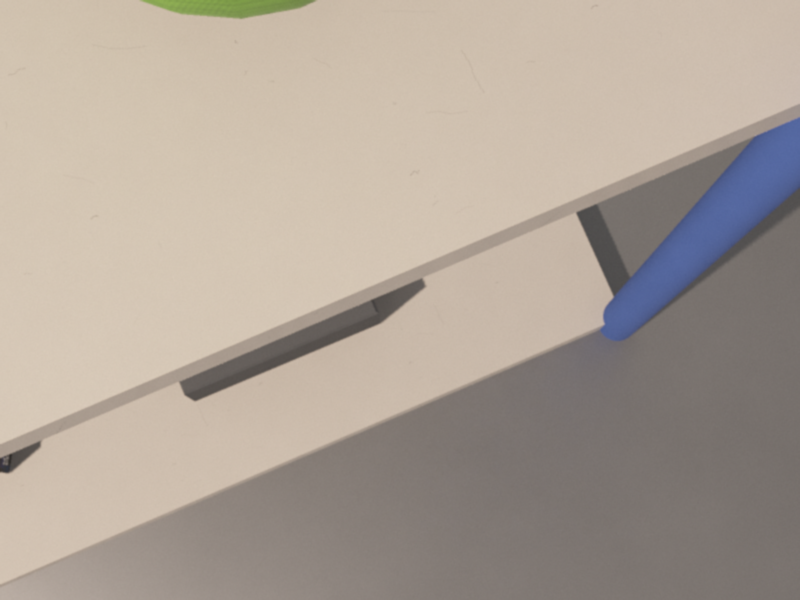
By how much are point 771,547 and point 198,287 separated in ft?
1.20

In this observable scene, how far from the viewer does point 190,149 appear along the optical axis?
0.28 meters

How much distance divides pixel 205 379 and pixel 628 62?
0.985ft

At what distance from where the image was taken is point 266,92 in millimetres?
276

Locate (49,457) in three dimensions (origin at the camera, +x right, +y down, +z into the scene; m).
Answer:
(-0.116, 0.052, 0.580)

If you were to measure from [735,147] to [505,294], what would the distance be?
9.8 cm

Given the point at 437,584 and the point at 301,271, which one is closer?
the point at 301,271

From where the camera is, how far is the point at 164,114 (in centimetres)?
27.6

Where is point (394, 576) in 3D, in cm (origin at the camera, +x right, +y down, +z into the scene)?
(-0.2, 9.3, 59.0)

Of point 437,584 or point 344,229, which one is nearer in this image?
point 344,229

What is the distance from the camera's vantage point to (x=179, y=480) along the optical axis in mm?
579

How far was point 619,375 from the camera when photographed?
1.962 feet

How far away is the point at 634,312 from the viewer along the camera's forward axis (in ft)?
1.74

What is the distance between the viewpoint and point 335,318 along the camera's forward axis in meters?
0.56

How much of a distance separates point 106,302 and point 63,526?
32.1 centimetres

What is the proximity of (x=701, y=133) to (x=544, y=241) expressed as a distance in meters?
0.31

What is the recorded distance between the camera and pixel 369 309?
556 mm

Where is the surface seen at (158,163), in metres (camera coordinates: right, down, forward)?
(-0.038, -0.021, 0.275)

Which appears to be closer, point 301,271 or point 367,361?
point 301,271

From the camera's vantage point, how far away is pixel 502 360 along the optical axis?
1.915 feet

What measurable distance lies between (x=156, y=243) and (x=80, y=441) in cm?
32.0
